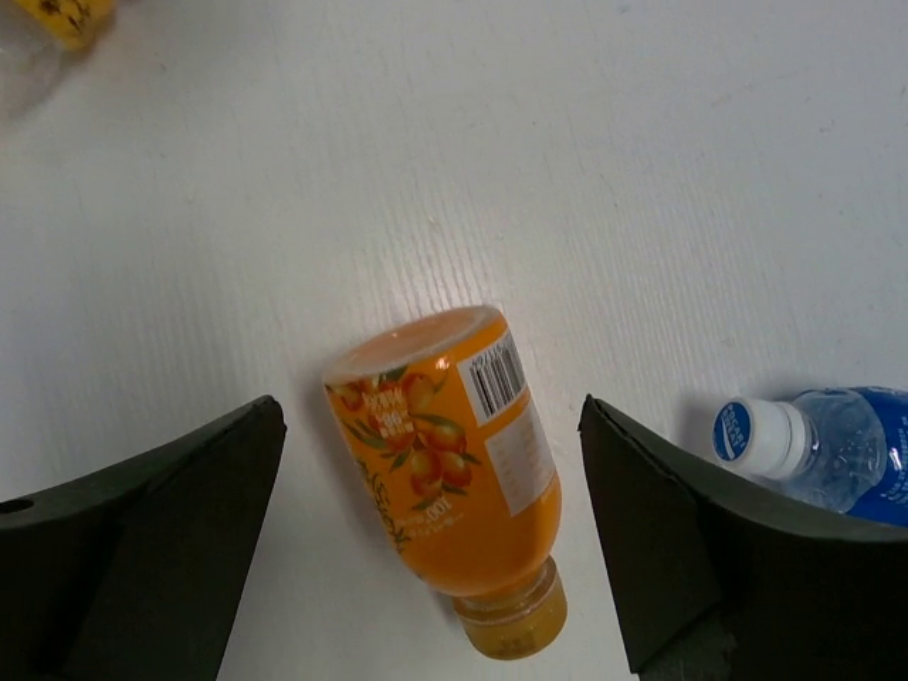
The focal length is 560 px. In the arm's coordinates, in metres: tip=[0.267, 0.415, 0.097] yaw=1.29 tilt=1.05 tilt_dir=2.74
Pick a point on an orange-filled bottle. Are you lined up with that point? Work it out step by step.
Orange-filled bottle: pixel (451, 474)
Going straight down, the gripper lands at: (430, 410)
Offset right in the picture ≈ 0.007 m
Offset up in the picture ≈ -0.017 m
Picture right, in the arm's axes = (cos(yaw), sin(yaw)) = (cos(1.29), sin(1.29)) = (0.277, 0.961)
Picture up, in the arm's axes = (-sin(yaw), cos(yaw)) = (-0.961, 0.277)
Move = offset right × picture right + offset up × picture up = 0.007 × (0.277, 0.961) + (-0.017) × (-0.961, 0.277) = (0.018, 0.002) m
Goal = tip + move = (0.267, 0.415) + (0.018, 0.002) = (0.285, 0.417) m
Length of the move = √(0.018² + 0.002²) = 0.018 m
Lined up (within 0.02 m)? 0.018 < 0.02, so yes
